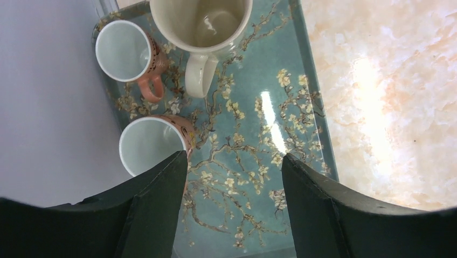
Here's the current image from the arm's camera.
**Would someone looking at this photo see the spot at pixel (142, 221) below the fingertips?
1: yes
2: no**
1

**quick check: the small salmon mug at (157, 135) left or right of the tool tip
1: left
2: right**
1

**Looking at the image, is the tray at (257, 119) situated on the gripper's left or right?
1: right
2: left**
1

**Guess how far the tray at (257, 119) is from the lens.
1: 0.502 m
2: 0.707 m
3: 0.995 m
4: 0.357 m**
4

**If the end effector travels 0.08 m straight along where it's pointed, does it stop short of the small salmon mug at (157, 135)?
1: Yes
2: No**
1

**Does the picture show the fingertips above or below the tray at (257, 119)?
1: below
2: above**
1

